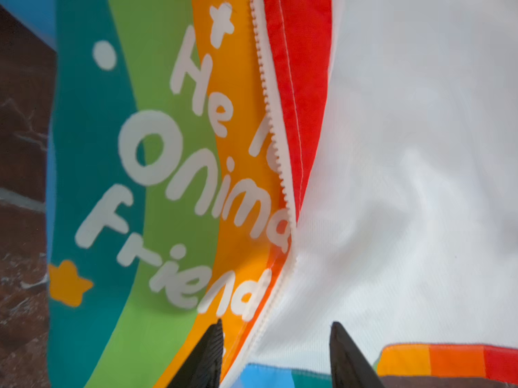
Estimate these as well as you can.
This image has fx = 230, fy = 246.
Which direction, up or down in its own view, must the hand go to point right at the white zip teeth at [278, 153]? Reply in plain English.

The answer is up.

How far is the white zip teeth at [278, 153] beyond where the jaws currently end, along the gripper axis in mm? Reply in plain English.

Still 51 millimeters.

Q: lateral offset of the white zip teeth at [278, 153] from the end effector's fingertips. Report lengths in mm. Reply in plain English.

Around 5 millimeters to the right.

